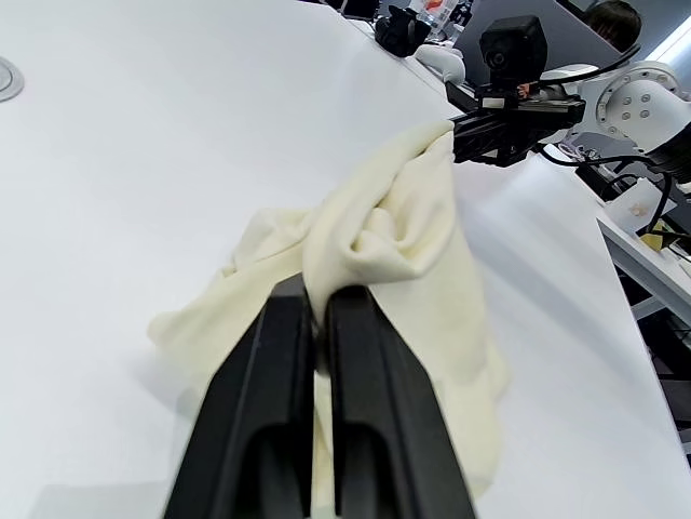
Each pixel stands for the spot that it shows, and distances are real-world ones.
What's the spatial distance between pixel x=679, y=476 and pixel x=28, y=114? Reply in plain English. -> Around 0.523 meters.
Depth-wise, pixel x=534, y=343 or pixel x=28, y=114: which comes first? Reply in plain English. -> Pixel x=28, y=114 is nearer the lens.
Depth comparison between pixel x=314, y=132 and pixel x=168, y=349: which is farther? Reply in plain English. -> Pixel x=314, y=132 is farther.
